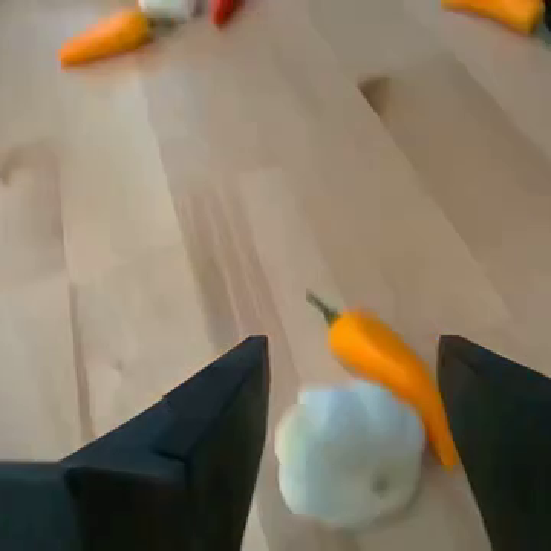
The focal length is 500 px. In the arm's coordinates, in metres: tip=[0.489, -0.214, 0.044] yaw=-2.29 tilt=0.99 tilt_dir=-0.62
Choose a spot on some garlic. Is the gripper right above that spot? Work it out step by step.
Garlic: pixel (348, 433)
Spot straight below the gripper: (359, 390)
Offset right in the picture ≈ -0.004 m
Offset up in the picture ≈ -0.011 m
Picture right, in the arm's axes = (cos(yaw), sin(yaw)) = (cos(-2.29), sin(-2.29)) = (-0.659, -0.752)
Picture up, in the arm's axes = (-sin(yaw), cos(yaw)) = (0.752, -0.659)
Move = offset right × picture right + offset up × picture up = -0.004 × (-0.659, -0.752) + (-0.011) × (0.752, -0.659) = (-0.006, 0.010) m
New position = tip + move = (0.489, -0.214) + (-0.006, 0.010) = (0.483, -0.204) m
Length of the move = √((-0.006)² + 0.010²) = 0.012 m
Lined up (within 0.02 m)? 0.012 < 0.02, so yes
